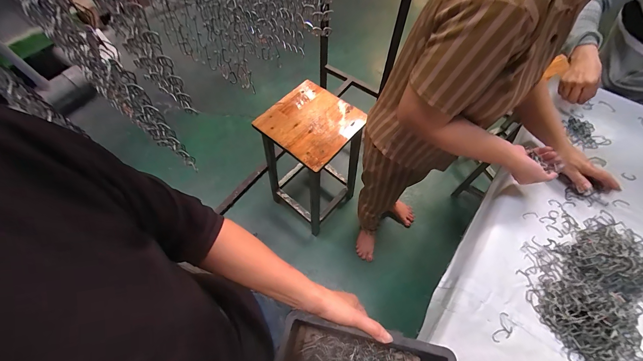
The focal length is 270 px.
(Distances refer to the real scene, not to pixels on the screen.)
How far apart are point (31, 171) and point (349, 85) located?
1.436m

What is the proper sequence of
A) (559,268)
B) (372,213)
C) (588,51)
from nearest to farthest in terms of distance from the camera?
(559,268)
(588,51)
(372,213)

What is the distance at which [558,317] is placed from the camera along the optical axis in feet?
1.627

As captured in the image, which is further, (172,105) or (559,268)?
(172,105)

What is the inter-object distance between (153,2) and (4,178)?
2.223 feet

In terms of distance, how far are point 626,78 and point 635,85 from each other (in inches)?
1.36

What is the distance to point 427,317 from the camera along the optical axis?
0.560 metres

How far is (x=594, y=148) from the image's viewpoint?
0.701m

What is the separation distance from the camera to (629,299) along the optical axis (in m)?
0.520

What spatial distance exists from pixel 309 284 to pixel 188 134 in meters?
1.375

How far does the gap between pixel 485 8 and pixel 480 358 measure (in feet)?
1.804

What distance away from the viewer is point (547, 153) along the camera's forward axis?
1.920 ft

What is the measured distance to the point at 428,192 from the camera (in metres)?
1.514

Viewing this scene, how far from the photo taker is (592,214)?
2.005ft

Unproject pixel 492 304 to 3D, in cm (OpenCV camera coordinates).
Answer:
(32.2, 23.3, 51.4)

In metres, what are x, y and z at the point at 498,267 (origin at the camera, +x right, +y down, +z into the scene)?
(0.355, 0.175, 0.549)

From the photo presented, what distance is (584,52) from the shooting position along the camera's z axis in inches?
27.49

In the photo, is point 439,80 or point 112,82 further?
point 112,82

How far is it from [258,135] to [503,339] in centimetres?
144.4

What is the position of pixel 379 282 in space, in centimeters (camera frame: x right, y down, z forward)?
(27.1, 47.7, 127.5)

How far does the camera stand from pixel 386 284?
1267mm

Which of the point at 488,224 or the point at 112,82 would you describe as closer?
the point at 112,82

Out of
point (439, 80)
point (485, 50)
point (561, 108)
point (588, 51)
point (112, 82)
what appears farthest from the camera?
point (561, 108)
